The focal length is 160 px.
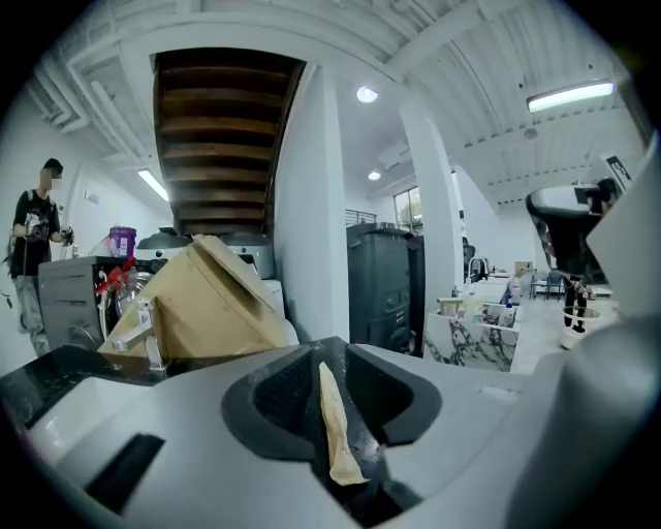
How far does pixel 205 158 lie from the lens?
1.20 m

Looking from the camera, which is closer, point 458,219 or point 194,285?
point 194,285

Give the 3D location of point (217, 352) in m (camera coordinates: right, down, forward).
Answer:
(-0.306, 0.236, 0.338)

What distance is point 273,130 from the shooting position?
1.24 meters

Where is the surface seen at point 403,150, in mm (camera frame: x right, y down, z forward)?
(2247, -3552, 3883)

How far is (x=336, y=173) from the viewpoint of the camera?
29.64 inches

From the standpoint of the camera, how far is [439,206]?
1013 millimetres

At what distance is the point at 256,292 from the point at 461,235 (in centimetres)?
142.9

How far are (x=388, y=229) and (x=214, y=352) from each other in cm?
103.1

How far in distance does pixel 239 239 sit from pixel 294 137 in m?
1.17

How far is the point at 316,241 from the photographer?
0.88 meters

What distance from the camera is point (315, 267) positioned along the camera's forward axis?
90.7 centimetres

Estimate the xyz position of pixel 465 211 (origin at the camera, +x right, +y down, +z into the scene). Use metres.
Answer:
(4.827, -1.957, 4.377)

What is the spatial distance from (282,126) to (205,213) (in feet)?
4.82

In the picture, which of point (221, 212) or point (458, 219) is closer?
point (458, 219)

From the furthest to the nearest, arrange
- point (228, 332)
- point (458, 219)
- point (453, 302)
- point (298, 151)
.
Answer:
point (298, 151) → point (458, 219) → point (453, 302) → point (228, 332)

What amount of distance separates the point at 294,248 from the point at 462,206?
256.88 inches

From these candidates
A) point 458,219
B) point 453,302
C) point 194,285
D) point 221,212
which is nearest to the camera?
point 194,285

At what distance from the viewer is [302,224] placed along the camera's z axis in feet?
3.67

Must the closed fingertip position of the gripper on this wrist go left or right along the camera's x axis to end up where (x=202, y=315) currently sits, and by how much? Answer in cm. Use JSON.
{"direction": "left", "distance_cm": 31.7}

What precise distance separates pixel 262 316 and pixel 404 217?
693.0cm

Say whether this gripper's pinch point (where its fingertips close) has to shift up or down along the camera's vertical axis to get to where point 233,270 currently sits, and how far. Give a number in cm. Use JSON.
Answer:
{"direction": "up", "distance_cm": 4.3}

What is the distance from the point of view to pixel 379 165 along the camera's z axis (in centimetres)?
467.4

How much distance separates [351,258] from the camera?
0.99m

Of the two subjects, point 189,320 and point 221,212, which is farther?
point 221,212

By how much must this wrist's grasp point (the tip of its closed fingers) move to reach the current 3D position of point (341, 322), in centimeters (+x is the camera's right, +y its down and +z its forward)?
(4.9, 23.3, 64.6)

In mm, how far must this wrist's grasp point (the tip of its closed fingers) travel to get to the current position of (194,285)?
366
